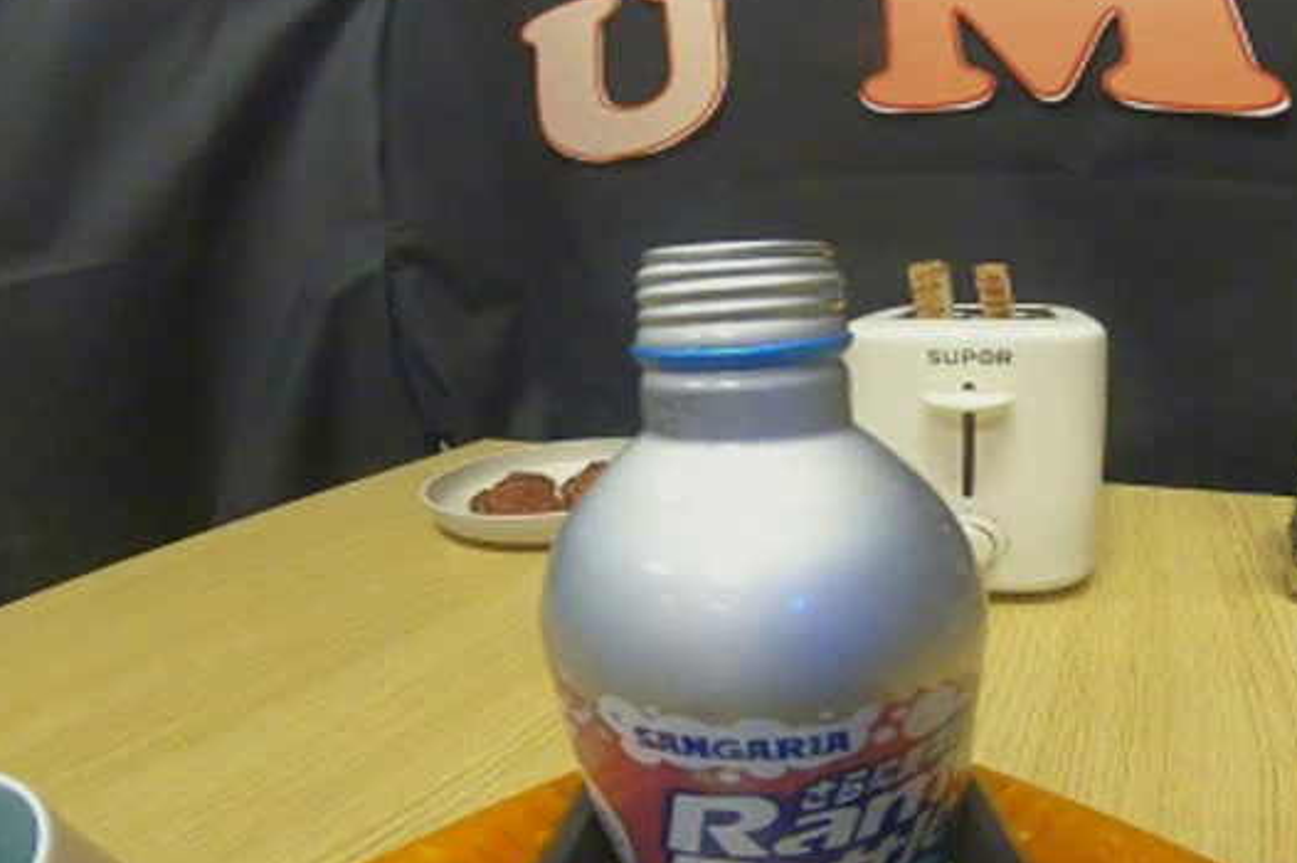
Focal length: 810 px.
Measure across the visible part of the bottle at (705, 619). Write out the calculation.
Real size ≈ 6.0 cm
Endpoints: (543, 603), (980, 646)
Apparent size = √((980 - 543)² + (646 - 603)²) = 439 px
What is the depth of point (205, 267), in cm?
63.6
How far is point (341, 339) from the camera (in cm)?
77.5
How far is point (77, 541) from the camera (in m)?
0.571
